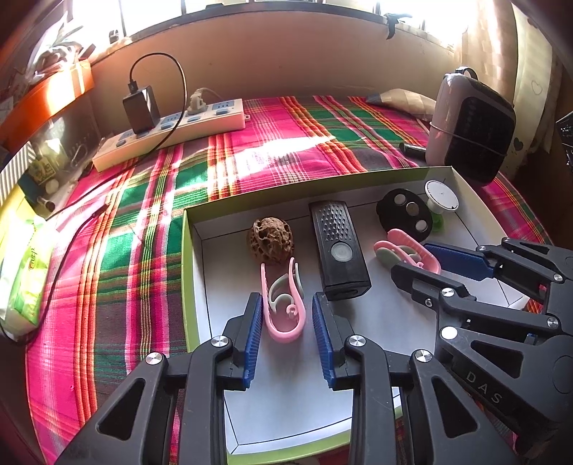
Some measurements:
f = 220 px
If detections are sorted by top-left-origin y in descending order, which comes first, the white power strip or the walnut?
(A) the white power strip
(B) the walnut
Answer:
B
Someone ordered these by distance from the lens, farthest first: the black remote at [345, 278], then the white power strip. Is that correct or wrong?
(A) wrong
(B) correct
Answer:
A
To place a cup beside the black remote on the side away from the white power strip, should it go left or right of the black remote in the image?
(A) left
(B) right
Answer:
B
Going sideways from the right border of the picture to the white power strip, would the path cross the black remote's horizontal position?
(A) yes
(B) no
Answer:
A
